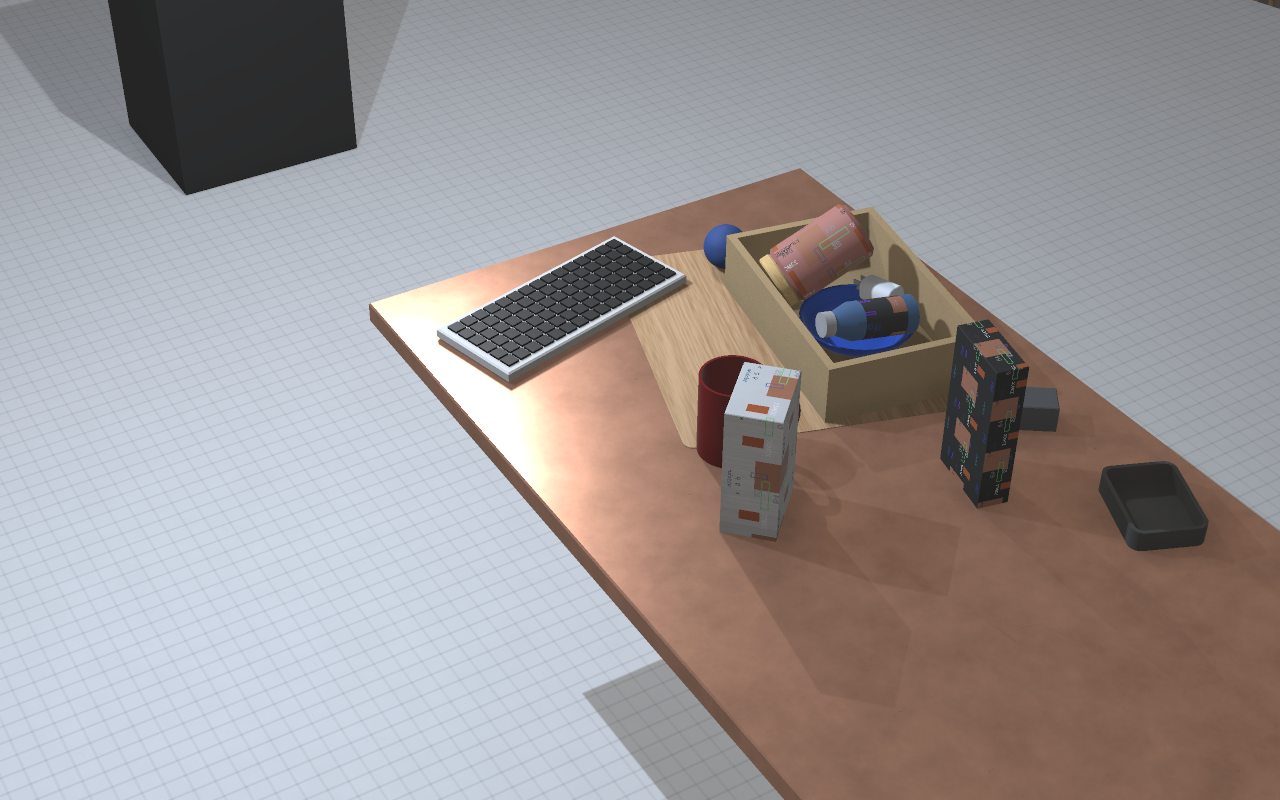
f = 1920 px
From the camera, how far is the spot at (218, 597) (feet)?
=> Close to 9.8 ft.
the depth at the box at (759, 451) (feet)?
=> Roughly 6.4 ft from the viewpoint.
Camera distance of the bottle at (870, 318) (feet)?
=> 7.3 ft, roughly.
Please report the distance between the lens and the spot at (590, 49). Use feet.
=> Depth: 14.8 ft.
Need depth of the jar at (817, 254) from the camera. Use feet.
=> 7.5 ft or so.
